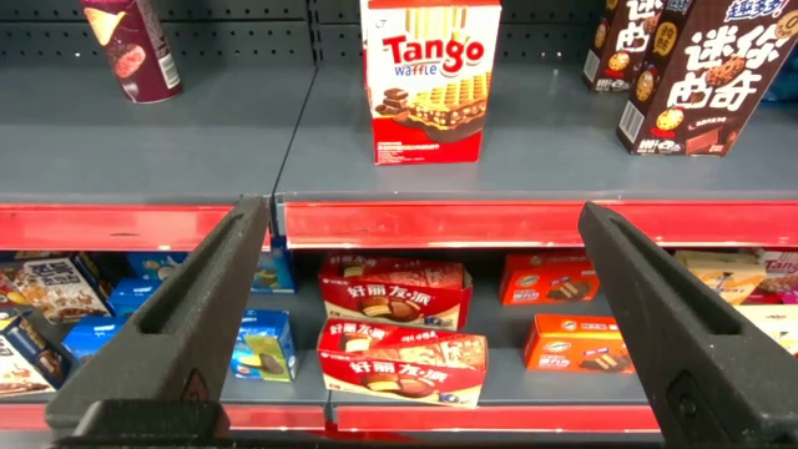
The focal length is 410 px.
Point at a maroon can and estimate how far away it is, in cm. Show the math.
Position in the image: (122, 19)
Edge pixels: (108, 57), (163, 30)
Size in pixels = sqrt((163 - 108)^2 + (57 - 30)^2) = 61 px
Actual size: about 6.6 cm
Distance = focal length * actual size / size in pixels = 410 * 6.6 / 61 = 44.4 cm
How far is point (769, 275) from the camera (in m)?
0.578
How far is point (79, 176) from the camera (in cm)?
36.7
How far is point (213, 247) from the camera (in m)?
0.098
